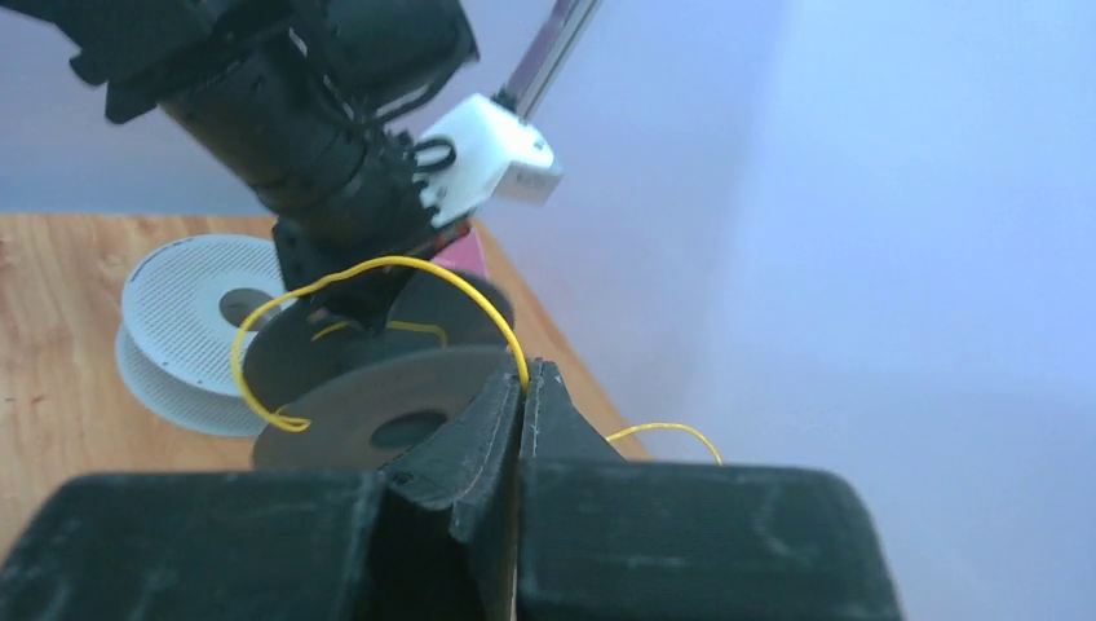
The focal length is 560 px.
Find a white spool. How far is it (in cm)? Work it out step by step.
Position in the image: (203, 281)
Edge pixels: (183, 426), (211, 235)
Size in the image = √((211 - 183)² + (426 - 235)²) = 193 px
Real size ≈ 18.6 cm
Distance from the camera = focal length × real size / size in the image = 560 × 18.6 / 193 = 54.0 cm
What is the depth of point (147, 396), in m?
0.48
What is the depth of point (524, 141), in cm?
27.7
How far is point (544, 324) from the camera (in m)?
0.87
